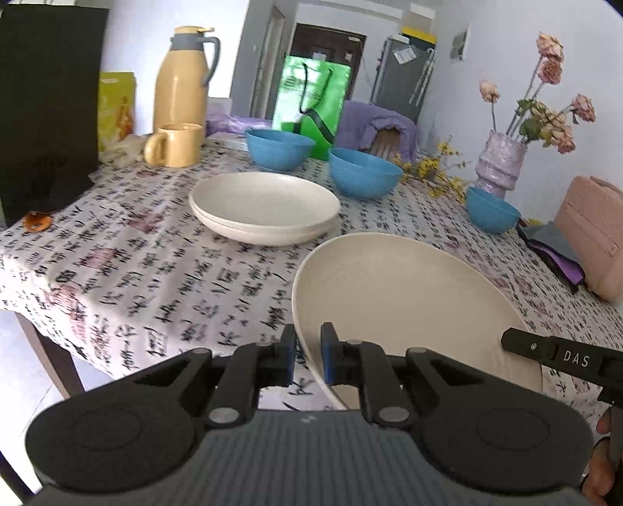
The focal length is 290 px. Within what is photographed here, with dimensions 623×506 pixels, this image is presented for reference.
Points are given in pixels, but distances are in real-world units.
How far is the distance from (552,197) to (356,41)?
4503 mm

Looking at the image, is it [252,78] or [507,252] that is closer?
[507,252]

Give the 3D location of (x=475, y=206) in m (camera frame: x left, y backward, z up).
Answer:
(-0.367, -0.564, 0.117)

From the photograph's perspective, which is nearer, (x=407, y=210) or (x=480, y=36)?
(x=407, y=210)

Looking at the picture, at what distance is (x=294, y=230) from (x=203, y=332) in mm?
145

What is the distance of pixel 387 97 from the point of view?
2.81 meters

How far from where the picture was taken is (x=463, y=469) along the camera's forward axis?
3.7 cm

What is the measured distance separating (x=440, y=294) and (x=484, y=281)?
0.142ft

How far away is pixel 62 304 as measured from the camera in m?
0.20

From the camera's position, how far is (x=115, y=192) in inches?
14.74

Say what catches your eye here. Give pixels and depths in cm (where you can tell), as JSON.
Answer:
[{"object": "yellow thermos", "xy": [181, 78], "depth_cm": 52.2}, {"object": "green bag", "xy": [312, 101], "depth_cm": 67.8}, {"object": "cream plate", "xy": [405, 296], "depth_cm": 22.8}, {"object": "pink case", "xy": [596, 234]}, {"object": "black box", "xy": [47, 101]}]

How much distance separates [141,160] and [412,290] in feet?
1.84

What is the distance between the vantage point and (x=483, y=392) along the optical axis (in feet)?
0.20

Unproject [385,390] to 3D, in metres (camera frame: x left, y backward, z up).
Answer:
(-0.020, -0.069, -0.034)

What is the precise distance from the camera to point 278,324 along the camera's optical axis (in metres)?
0.24

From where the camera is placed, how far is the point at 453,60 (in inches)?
74.80

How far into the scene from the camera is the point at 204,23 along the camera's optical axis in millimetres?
2071

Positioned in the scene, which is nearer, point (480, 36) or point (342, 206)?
point (342, 206)
